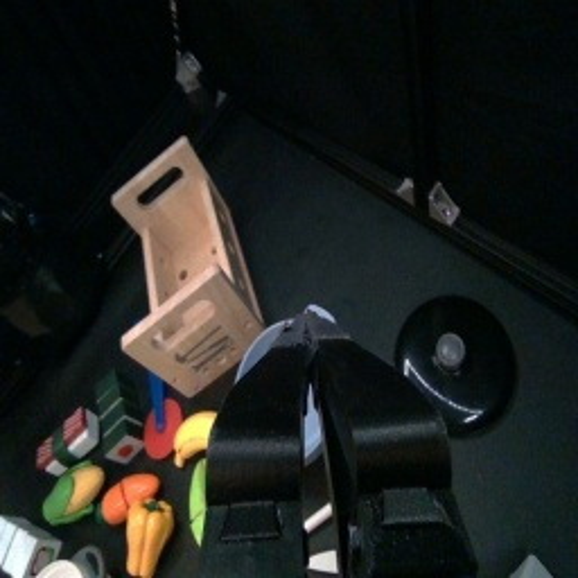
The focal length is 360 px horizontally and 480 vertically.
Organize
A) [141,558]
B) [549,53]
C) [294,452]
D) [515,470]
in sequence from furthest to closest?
1. [141,558]
2. [515,470]
3. [549,53]
4. [294,452]

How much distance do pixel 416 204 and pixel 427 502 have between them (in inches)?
16.11

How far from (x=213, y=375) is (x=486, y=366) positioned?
1.062ft

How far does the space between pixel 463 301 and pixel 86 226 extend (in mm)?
639

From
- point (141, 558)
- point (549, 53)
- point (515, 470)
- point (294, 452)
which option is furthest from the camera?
point (141, 558)

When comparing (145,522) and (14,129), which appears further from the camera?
(14,129)

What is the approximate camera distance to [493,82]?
30.2 cm

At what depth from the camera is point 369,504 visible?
0.07 m

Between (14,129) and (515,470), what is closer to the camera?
(515,470)

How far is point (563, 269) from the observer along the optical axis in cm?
35.4

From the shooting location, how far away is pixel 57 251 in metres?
0.59

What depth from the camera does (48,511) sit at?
460 mm

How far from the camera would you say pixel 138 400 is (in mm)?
511

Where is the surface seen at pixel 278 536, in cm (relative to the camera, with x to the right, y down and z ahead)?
(-0.2, 3.6, 6.8)

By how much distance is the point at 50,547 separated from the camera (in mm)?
458

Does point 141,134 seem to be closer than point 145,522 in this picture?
No

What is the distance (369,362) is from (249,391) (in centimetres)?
3.4

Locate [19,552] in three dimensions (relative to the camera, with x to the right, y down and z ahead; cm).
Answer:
(-34.4, 25.2, 44.6)

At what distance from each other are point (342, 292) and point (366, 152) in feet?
0.52

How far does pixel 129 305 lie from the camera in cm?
60.6

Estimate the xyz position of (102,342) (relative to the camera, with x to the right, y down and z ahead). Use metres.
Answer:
(-0.318, 0.069, 0.595)

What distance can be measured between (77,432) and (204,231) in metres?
0.28

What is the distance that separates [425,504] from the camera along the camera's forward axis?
0.07 m
